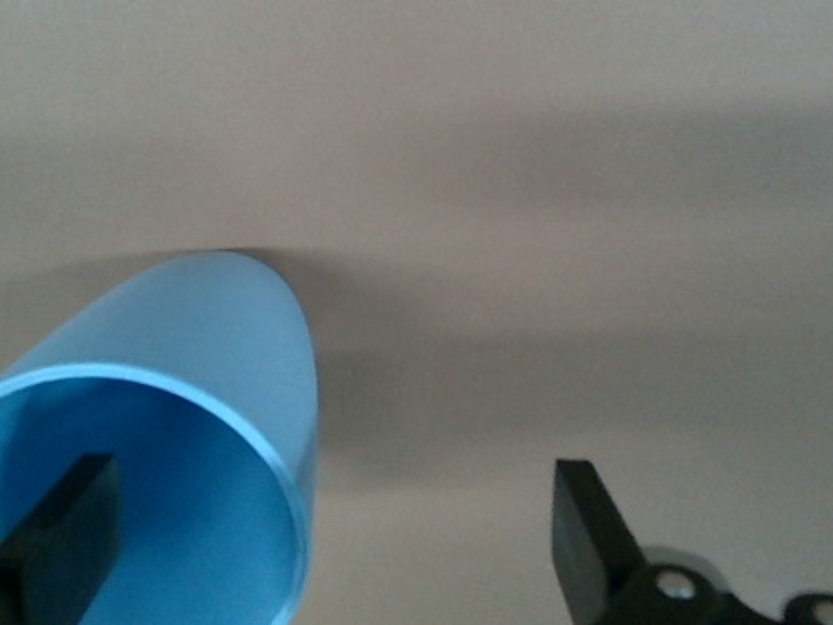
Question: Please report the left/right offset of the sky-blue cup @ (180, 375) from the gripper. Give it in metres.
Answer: left: 0.030 m

